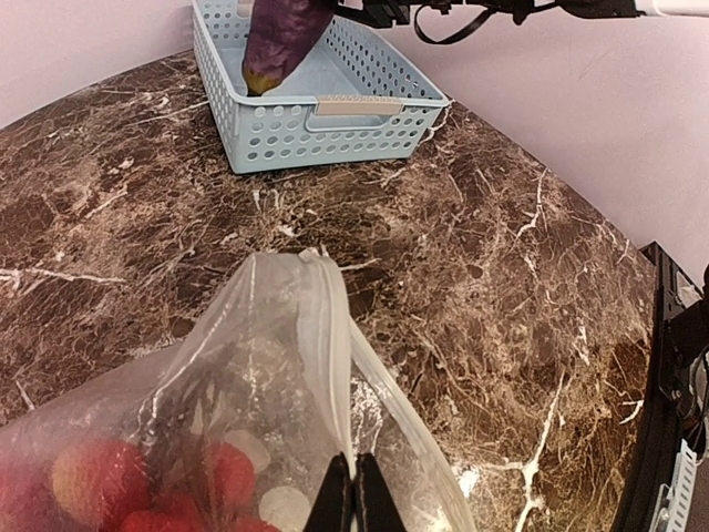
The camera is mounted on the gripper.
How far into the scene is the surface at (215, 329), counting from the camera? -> 23.6 cm.
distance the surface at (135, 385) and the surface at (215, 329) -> 6.4 cm.
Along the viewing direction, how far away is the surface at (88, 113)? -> 32.1 cm.
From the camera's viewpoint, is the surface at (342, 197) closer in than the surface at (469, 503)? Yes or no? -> No.
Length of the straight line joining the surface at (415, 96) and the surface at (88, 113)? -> 35.4 cm.
